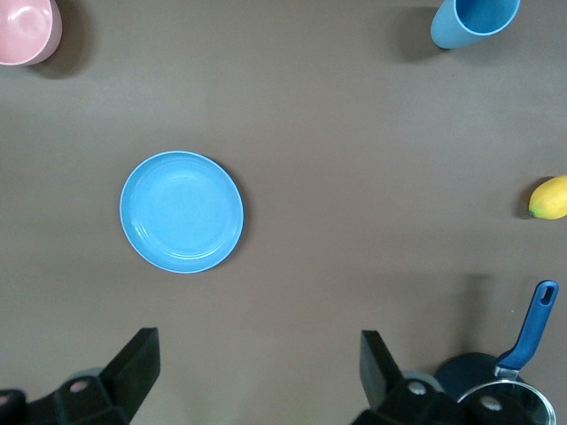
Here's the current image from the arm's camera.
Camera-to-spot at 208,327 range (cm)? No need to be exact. 61 centimeters
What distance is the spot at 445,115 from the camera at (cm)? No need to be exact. 53 centimeters
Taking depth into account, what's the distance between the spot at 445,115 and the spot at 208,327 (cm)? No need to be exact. 53 centimeters
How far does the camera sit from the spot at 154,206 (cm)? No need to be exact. 56 centimeters
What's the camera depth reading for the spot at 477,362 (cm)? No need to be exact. 58 centimeters
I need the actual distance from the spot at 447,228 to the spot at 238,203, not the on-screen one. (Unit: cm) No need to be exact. 35 centimeters
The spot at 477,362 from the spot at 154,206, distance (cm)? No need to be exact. 60 centimeters
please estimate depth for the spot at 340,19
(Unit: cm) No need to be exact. 51 centimeters
